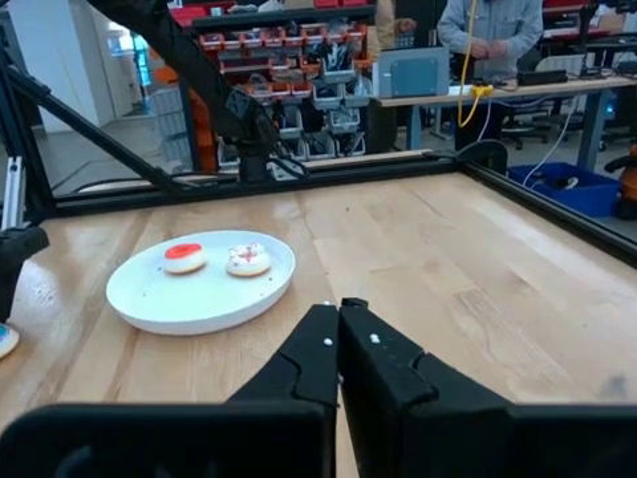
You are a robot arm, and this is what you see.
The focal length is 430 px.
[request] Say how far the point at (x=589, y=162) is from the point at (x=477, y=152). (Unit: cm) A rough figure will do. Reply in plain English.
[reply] As the crow flies, the point at (x=589, y=162) to the point at (x=477, y=152) is 257 centimetres.
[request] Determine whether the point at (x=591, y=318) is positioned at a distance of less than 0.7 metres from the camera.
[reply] yep
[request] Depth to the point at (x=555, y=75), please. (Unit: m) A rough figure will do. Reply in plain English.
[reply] The z-distance from the camera to the point at (x=555, y=75) is 2.47 metres.
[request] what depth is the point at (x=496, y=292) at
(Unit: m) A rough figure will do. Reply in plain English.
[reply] The point at (x=496, y=292) has a depth from the camera of 0.42 metres.
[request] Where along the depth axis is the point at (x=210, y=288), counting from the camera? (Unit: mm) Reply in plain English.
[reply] Relative to the camera, the point at (x=210, y=288) sits at a depth of 449 millimetres.
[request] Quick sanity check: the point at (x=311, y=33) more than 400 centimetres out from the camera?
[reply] nope
